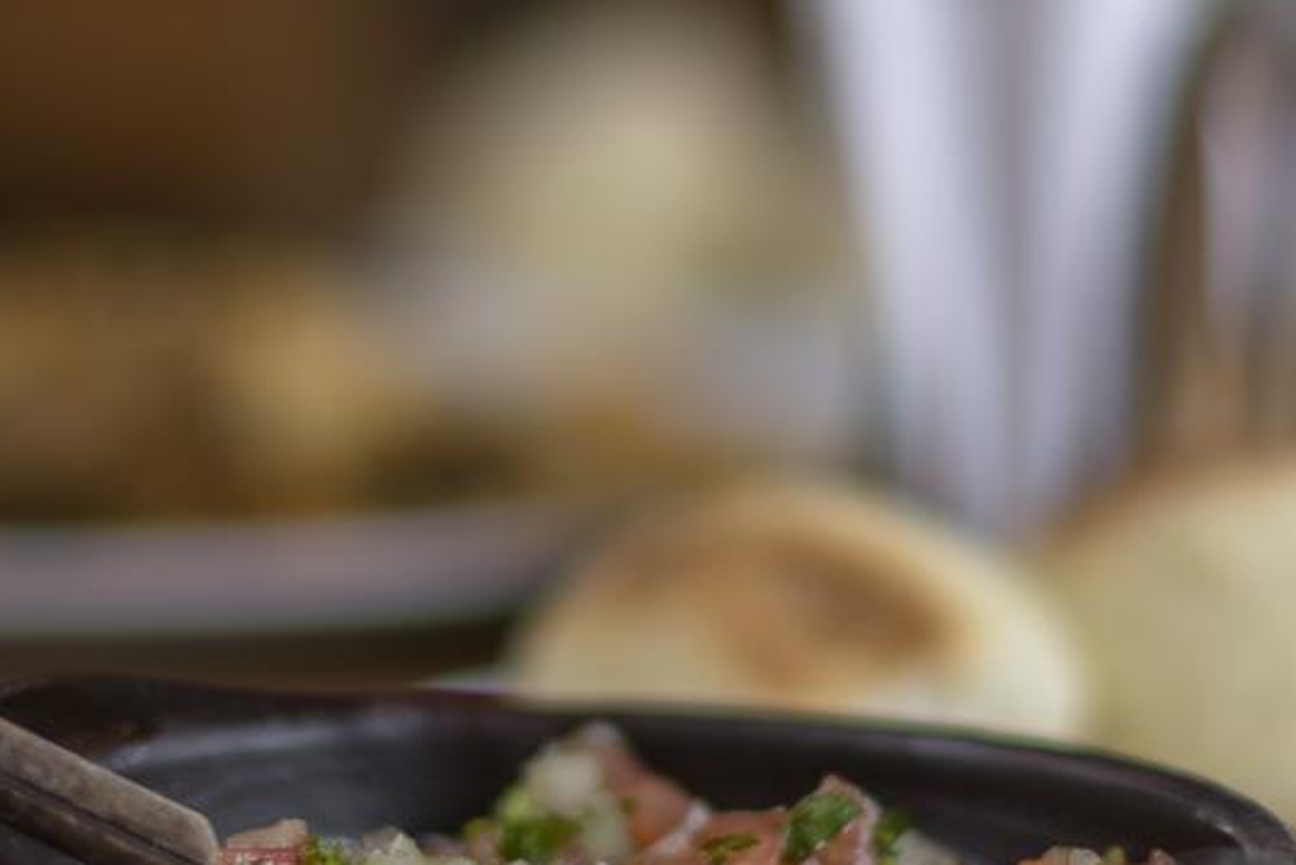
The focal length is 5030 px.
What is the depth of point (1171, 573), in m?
0.69
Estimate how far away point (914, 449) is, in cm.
79.1
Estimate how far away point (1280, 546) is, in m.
0.69
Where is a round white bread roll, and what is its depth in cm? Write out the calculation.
Pixel: (807, 616)
Edge pixels: (546, 597), (1074, 640)
Size in pixels = sqrt((1074 - 546)^2 + (640 - 597)^2) = 530 px
Physical size ≈ 7.0 cm
Distance from the camera = focal length * physical size / size in pixels = 5030 * 7.0 / 530 = 66.4 cm
